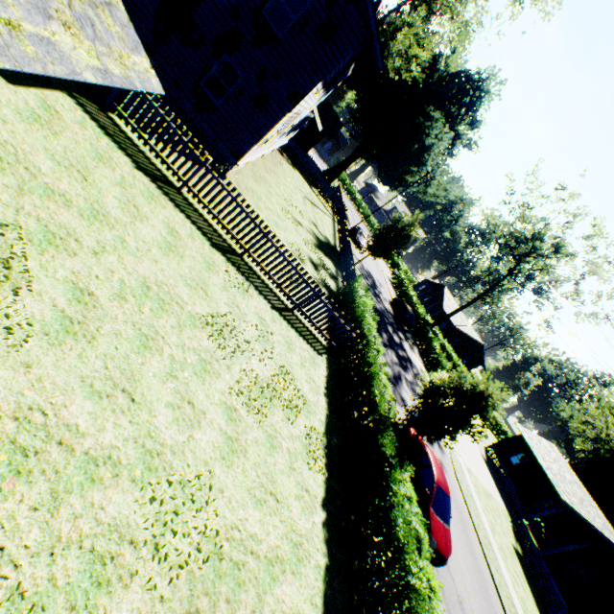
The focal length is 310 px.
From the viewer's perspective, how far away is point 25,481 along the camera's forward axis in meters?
3.93

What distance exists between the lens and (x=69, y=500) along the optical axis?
4172mm

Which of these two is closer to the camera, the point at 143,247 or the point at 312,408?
the point at 143,247

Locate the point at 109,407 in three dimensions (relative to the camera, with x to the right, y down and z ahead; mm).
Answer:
(-3349, 1703, 5215)

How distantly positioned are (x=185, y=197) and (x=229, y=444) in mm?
8576

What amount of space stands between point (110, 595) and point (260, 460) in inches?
142

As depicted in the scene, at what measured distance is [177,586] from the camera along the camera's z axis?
4641mm

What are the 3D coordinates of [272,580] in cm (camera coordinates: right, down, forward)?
(-66, 530, 594)

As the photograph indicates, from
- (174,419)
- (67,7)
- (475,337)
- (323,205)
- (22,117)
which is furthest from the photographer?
(475,337)

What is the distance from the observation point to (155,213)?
9094 millimetres

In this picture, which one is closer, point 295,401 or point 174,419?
point 174,419

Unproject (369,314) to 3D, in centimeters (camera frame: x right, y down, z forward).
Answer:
(344, 39, 1681)

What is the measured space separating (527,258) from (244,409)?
135 ft

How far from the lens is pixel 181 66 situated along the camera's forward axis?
12.4m

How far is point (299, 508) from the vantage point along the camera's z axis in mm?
7504

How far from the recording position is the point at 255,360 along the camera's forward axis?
364 inches

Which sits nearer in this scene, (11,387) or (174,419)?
(11,387)

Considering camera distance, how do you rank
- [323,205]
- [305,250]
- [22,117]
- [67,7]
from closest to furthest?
[67,7]
[22,117]
[305,250]
[323,205]

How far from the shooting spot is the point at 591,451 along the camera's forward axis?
4884cm

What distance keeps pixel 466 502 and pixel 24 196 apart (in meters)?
24.4

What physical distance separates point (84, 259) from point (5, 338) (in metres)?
2.32

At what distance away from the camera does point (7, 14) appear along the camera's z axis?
129 cm

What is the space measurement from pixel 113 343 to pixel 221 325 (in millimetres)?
3175
